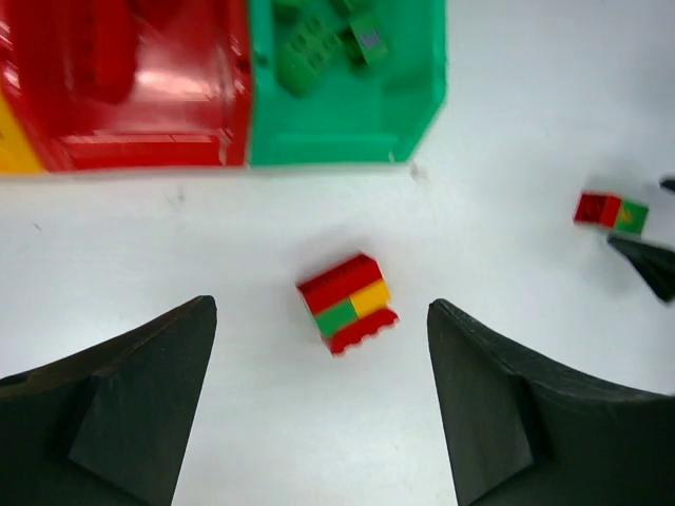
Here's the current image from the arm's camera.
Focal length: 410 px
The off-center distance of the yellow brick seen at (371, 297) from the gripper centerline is 35 millimetres to the right.
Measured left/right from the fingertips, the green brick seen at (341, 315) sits 11 millimetres to the right.
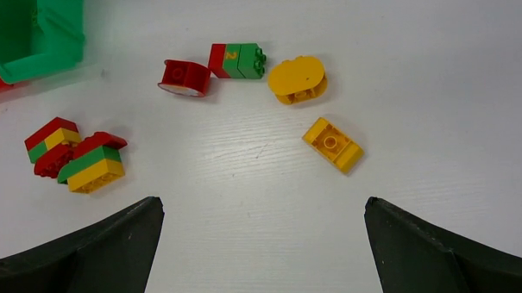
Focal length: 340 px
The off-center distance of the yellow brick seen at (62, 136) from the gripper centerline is 270 millimetres to the left.
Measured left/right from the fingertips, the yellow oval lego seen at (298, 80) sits 38 millimetres to the right.
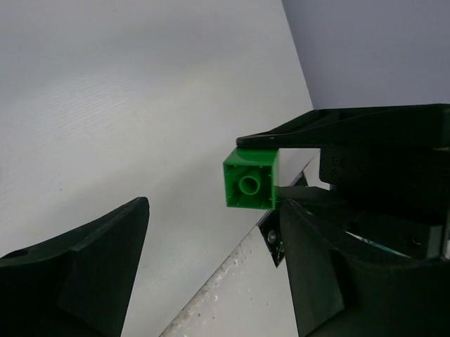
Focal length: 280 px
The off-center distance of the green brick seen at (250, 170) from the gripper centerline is 23 millimetres to the right.
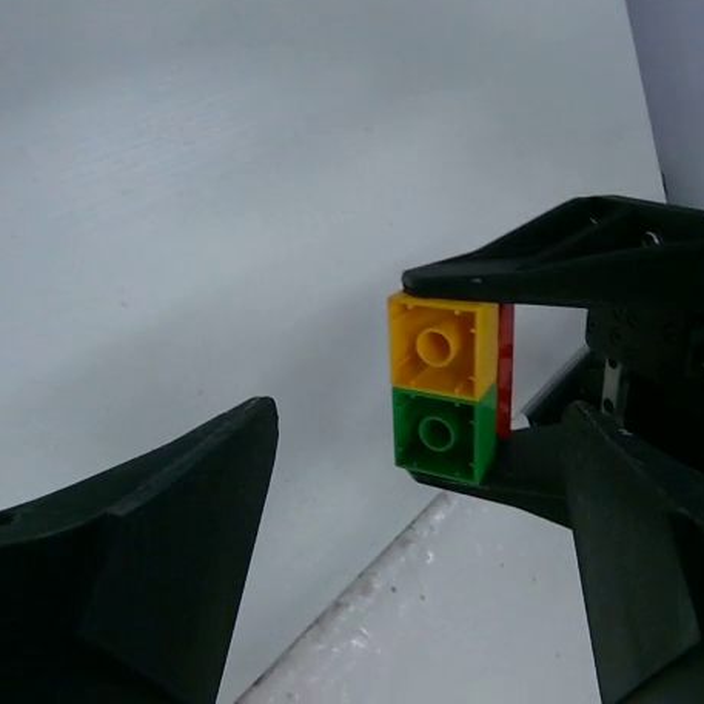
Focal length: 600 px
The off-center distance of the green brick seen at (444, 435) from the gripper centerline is 8 millimetres to the right.
